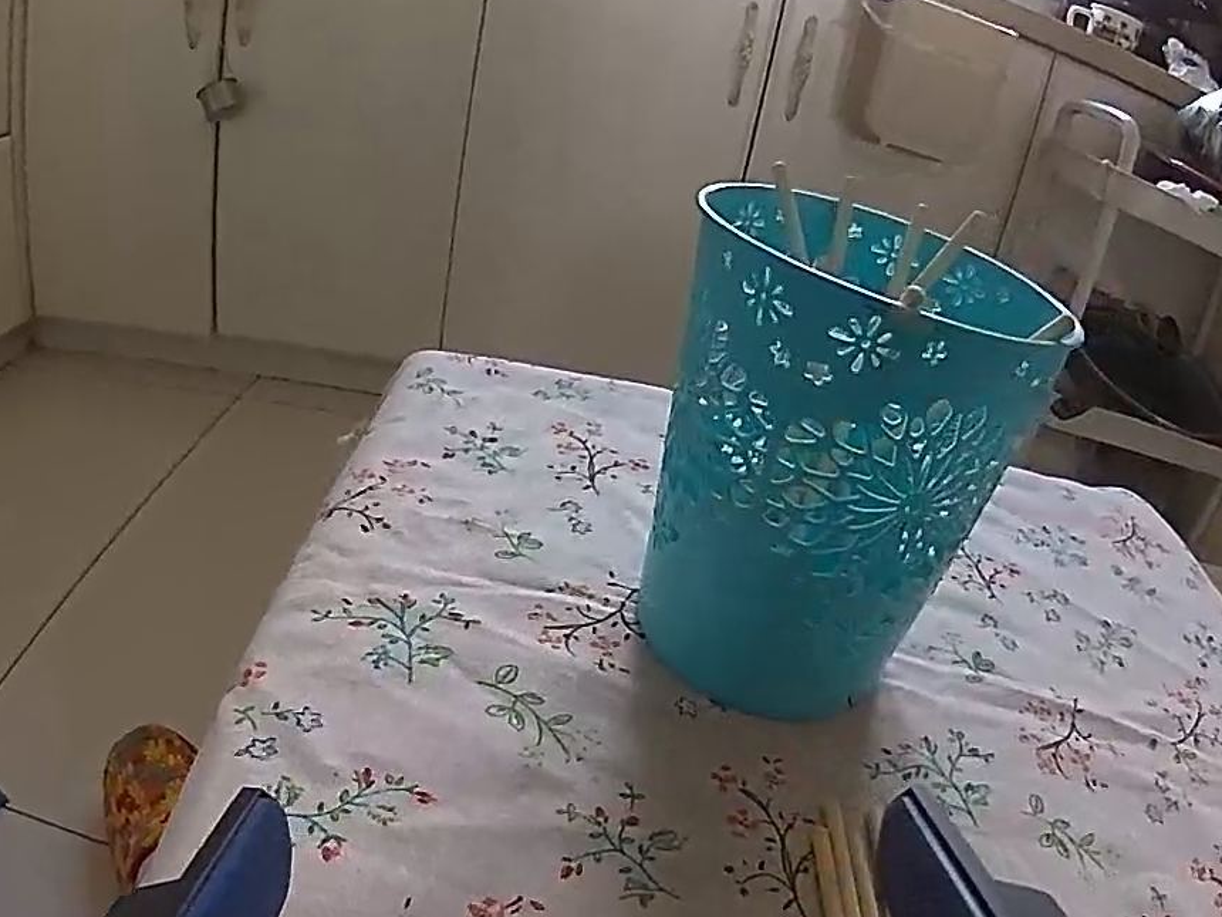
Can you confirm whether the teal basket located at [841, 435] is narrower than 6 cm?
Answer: no
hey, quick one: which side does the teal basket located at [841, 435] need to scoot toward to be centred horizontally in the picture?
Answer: left
